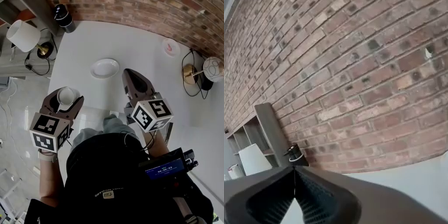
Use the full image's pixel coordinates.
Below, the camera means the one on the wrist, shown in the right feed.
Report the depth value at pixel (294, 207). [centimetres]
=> 42.0cm from the camera.
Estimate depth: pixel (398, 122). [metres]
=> Roughly 0.460m from the viewpoint.
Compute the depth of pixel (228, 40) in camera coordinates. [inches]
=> Depth: 26.7in.
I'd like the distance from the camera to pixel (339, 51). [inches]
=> Around 18.1in.
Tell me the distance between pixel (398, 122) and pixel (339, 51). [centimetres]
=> Roughly 37.4cm in a straight line.
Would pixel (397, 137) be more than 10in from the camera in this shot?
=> yep
